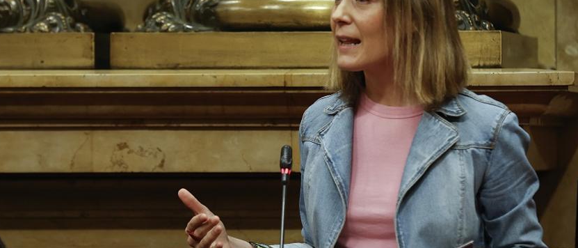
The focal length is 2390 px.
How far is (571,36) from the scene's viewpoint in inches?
352

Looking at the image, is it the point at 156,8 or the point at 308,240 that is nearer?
the point at 308,240

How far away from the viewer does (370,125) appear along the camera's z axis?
4.20 meters

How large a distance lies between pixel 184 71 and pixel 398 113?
3528 millimetres

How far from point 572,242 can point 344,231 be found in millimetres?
4759

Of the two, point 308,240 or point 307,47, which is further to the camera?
point 307,47

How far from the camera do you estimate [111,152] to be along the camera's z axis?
7645mm

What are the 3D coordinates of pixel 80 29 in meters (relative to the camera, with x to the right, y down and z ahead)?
(-0.74, -0.33, 8.47)

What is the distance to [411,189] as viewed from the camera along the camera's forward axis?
397 centimetres

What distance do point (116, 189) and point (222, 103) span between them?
3.31 feet

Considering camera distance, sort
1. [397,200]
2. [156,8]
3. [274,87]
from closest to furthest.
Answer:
[397,200] < [274,87] < [156,8]

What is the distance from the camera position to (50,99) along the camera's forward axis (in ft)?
24.5

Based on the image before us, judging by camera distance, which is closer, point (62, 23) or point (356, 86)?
point (356, 86)

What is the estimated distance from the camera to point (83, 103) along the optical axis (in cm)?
747

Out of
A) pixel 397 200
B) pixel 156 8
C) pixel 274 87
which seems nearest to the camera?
pixel 397 200

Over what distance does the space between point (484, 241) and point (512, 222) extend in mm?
171

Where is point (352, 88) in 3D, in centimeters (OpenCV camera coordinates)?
(12, -6, 432)

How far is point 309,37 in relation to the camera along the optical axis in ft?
26.4

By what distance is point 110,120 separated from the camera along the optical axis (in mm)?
7606

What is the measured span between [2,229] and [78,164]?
849 millimetres

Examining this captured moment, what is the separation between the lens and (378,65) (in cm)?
416

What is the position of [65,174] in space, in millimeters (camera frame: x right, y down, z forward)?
(-756, 170, 8063)

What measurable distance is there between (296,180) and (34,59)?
103cm
